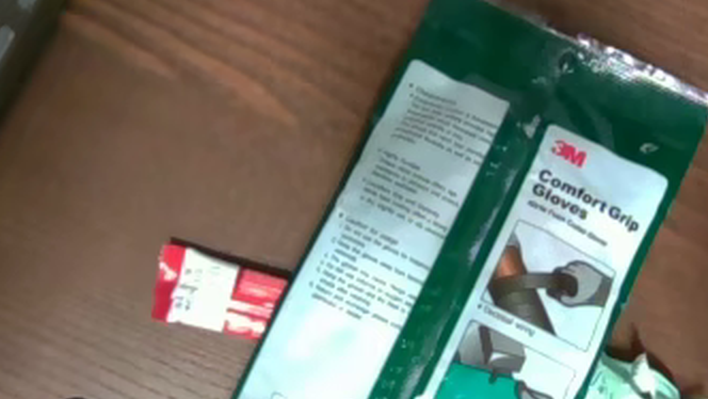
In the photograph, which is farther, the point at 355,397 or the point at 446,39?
the point at 446,39

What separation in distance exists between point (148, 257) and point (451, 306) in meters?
0.136

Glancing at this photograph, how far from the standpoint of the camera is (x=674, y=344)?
32.0cm

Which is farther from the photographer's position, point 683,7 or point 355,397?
point 683,7

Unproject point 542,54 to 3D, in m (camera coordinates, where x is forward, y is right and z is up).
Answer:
(0.311, 0.087, 0.067)

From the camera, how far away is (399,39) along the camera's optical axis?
13.05 inches

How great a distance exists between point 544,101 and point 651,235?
76 mm

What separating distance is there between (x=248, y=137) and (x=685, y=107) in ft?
0.656

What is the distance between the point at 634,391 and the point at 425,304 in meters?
0.098

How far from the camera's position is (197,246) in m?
0.317

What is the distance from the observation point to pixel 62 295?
0.313m

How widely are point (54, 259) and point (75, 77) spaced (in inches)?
3.22

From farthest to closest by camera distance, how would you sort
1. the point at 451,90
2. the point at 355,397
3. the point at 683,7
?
1. the point at 683,7
2. the point at 451,90
3. the point at 355,397

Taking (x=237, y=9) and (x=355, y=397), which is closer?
(x=355, y=397)

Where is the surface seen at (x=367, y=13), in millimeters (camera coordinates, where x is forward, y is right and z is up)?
(332, 7, 89)

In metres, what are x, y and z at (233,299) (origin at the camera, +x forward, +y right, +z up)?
(0.310, -0.052, -0.044)

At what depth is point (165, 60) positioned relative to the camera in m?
0.326

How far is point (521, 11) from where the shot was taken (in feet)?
1.041

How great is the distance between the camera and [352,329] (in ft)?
0.966

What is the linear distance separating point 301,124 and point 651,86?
0.530 feet

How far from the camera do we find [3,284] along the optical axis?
31.3cm

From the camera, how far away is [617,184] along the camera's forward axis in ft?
0.976

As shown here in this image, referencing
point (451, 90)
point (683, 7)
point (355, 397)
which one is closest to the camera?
point (355, 397)
